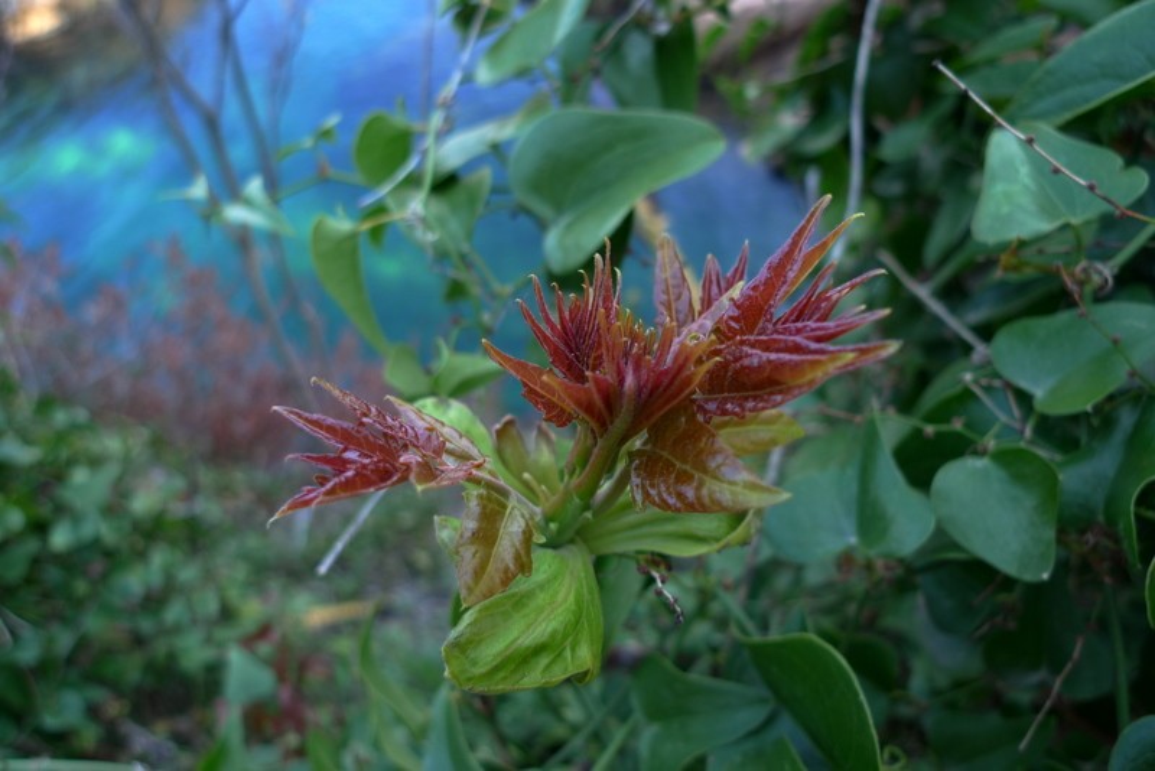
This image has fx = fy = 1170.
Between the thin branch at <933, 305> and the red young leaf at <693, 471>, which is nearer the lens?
It's the red young leaf.
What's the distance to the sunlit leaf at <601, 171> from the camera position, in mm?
Close to 424 mm.
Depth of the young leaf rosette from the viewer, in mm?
It's roughly 281 mm from the lens.
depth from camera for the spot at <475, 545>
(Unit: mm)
That's 269 mm.
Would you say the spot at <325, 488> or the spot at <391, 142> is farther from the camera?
The spot at <391, 142>, it's more distant.
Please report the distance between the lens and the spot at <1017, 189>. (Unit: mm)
363 mm or so.
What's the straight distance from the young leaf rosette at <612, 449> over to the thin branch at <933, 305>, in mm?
Around 185 mm, point to point.
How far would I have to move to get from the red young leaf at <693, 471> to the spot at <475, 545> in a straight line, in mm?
53 mm or so.
